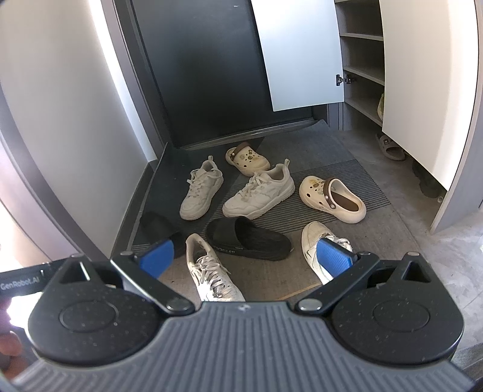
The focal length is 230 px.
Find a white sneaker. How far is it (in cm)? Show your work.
Position in the image: (270, 187)
Edge pixels: (225, 216), (289, 173)
Apparent span = sqrt((289 - 225)^2 + (216 - 173)^2) = 77 px
Real span: about 26.9 cm
Depth = focal length * real span / apparent span = 230 * 26.9 / 77 = 80.4 cm
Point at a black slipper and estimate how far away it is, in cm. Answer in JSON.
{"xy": [237, 236], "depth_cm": 68.3}
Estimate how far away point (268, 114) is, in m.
1.262
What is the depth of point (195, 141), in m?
1.328
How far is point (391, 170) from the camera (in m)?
0.812
